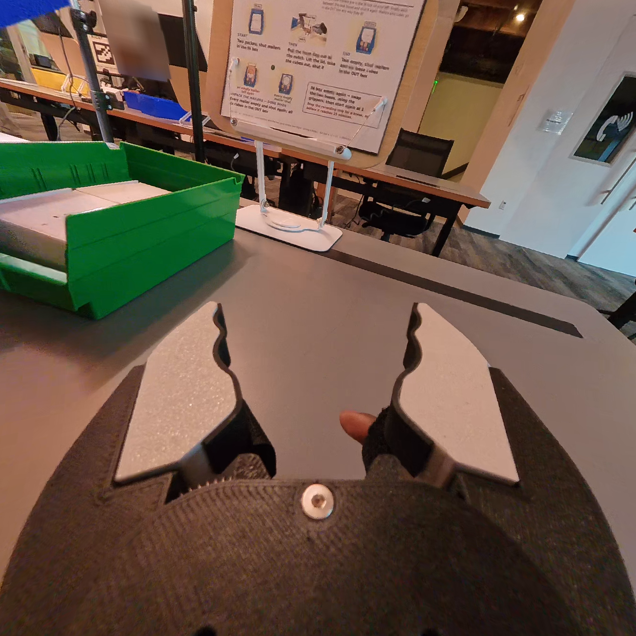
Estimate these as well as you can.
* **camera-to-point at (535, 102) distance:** 324.6 cm
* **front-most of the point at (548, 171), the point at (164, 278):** the point at (164, 278)
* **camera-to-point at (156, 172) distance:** 43.0 cm
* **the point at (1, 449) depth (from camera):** 15.6 cm
